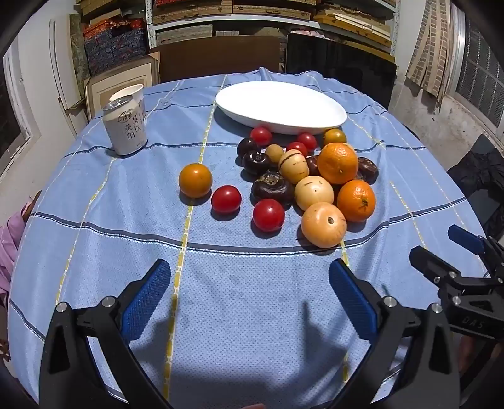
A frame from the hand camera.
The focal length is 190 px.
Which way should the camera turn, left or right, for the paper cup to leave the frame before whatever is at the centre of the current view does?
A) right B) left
A
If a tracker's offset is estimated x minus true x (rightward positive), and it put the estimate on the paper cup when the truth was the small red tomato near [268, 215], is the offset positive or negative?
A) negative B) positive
A
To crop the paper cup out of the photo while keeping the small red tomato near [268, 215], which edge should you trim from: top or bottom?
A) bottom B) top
B
